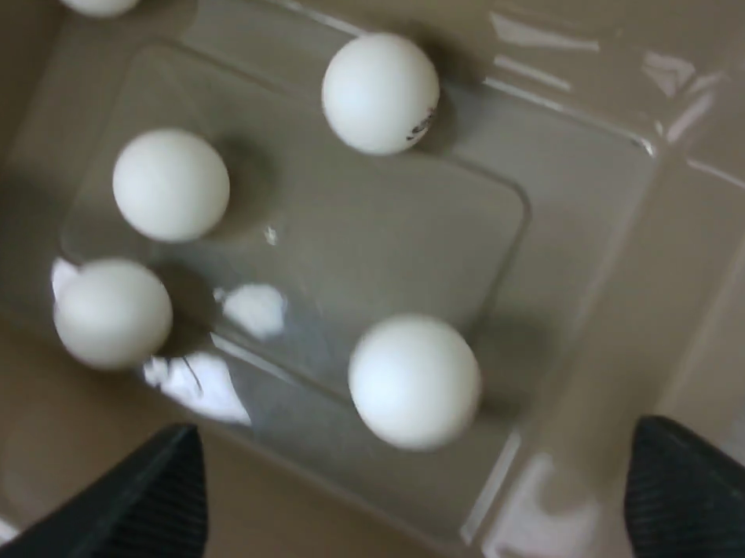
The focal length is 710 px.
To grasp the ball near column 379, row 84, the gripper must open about 38 millimeters.
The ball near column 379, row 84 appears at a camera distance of 225 millimeters.
